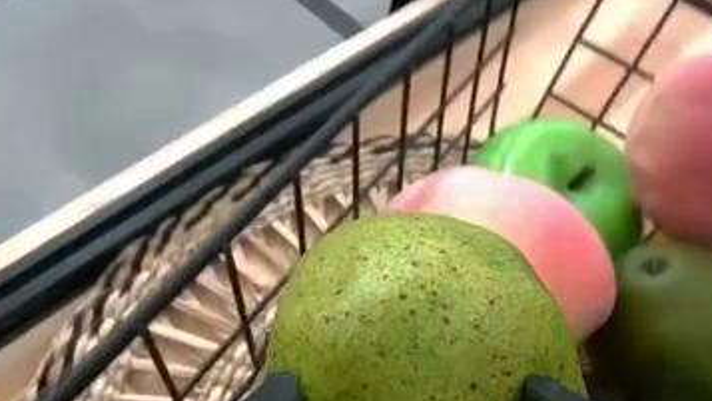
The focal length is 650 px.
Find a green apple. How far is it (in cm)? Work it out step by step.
Position in the image: (581, 168)
Opposite edges: (508, 128), (639, 216)
Span in the image = √((639 - 508)² + (216 - 128)²) = 158 px
Real span ≈ 6.3 cm
Distance = focal length · real span / span in the image = 650 · 6.3 / 158 = 25.9 cm
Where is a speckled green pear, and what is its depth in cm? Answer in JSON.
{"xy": [417, 400], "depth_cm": 10.0}
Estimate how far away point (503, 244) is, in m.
0.121
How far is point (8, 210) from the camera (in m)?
1.267
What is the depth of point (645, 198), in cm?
22.9
